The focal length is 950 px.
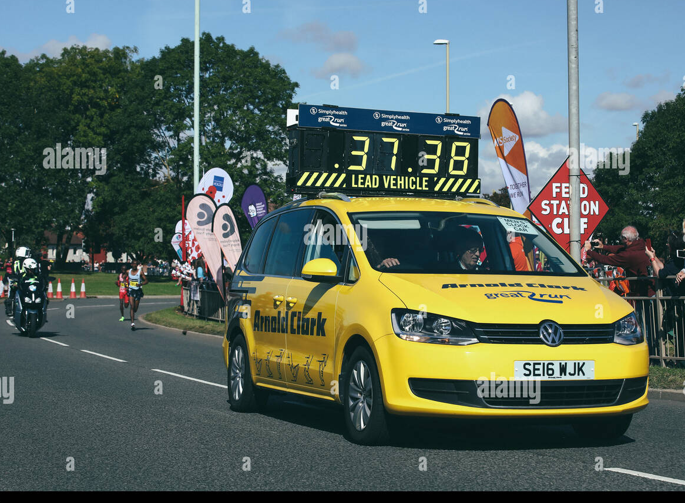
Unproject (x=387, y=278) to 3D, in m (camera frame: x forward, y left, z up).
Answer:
(7.52, -0.35, -0.21)

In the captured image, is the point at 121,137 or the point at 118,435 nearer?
the point at 118,435

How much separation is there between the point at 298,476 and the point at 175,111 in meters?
57.6

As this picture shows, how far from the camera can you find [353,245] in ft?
26.7

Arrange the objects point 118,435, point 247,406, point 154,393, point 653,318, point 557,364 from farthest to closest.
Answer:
point 653,318 → point 154,393 → point 247,406 → point 118,435 → point 557,364

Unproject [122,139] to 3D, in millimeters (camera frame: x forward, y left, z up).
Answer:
(66050, 15228, 7766)

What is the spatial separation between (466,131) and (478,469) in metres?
8.09

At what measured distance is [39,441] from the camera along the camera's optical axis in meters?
8.10

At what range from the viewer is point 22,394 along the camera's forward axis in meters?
11.5

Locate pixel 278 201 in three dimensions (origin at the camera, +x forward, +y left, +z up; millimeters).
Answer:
(58358, 3933, 3088)

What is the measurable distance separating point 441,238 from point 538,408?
192 centimetres

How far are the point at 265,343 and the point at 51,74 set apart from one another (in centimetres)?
7095

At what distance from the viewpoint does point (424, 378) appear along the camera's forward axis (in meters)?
6.94

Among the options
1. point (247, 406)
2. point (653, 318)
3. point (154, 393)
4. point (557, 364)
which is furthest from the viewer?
point (653, 318)

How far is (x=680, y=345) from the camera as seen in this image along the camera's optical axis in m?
13.3

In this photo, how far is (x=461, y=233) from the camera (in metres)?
8.44

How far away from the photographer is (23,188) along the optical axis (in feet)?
230

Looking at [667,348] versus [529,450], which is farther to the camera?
[667,348]

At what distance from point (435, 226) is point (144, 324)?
21750mm

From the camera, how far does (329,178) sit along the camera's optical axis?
40.1 ft

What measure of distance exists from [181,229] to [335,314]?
28.9m

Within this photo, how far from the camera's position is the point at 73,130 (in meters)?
75.3

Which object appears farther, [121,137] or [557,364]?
[121,137]
